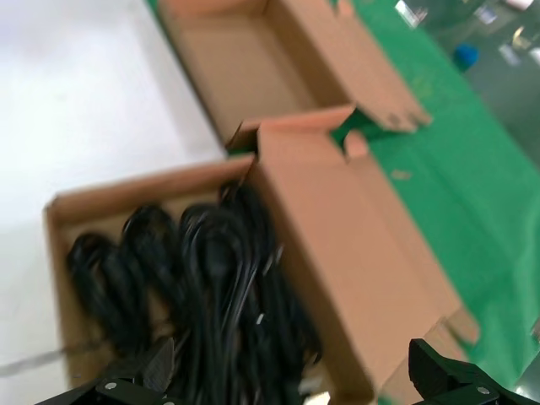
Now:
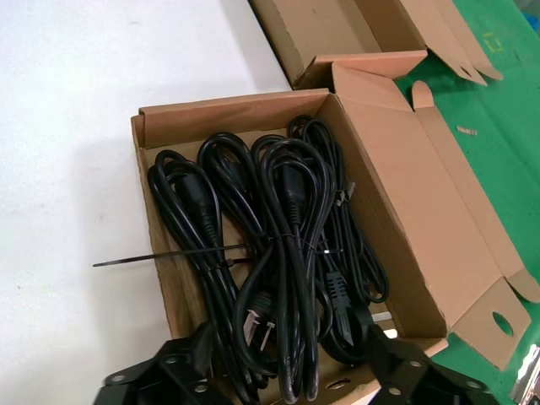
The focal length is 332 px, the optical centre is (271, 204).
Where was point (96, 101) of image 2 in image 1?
[16, 182]
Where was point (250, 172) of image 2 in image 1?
[175, 246]
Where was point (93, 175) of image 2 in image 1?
[9, 262]
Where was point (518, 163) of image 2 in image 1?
[451, 201]
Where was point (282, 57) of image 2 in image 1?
[214, 120]
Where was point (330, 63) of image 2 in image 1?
[256, 130]
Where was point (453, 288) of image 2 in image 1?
[385, 343]
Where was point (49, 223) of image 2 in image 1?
out of view
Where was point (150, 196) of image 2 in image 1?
[67, 283]
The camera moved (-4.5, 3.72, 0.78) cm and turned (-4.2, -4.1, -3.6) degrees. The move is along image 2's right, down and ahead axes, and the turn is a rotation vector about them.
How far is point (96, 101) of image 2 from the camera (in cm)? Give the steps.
In image 1: (16, 182)
Lens distortion: small
Without the rotation = (16, 182) rotated by (4.2, 4.1, 3.6) degrees = (52, 144)
Disparity in x = 52 - 96 = -44 px
Pixels from centre = 52 - 271 = -219 px
Depth = (focal length · move right - pixels from centre · move ahead) / disparity = (332 · (-4.5) - (-219) · 0.78) / (-44) = (-1494 - (-170.82)) / (-44) = -1323.18 / (-44) = 30.1 cm
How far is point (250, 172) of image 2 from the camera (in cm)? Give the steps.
In image 1: (175, 246)
Lens distortion: small
Without the rotation = (175, 246) rotated by (4.2, 4.1, 3.6) degrees = (199, 216)
Disparity in x = 199 - 250 = -51 px
Pixels from centre = 199 - 271 = -72 px
Depth = (focal length · move right - pixels from centre · move ahead) / disparity = (332 · (-4.5) - (-72) · 0.78) / (-51) = (-1494 - (-56.16)) / (-51) = -1437.84 / (-51) = 28.2 cm
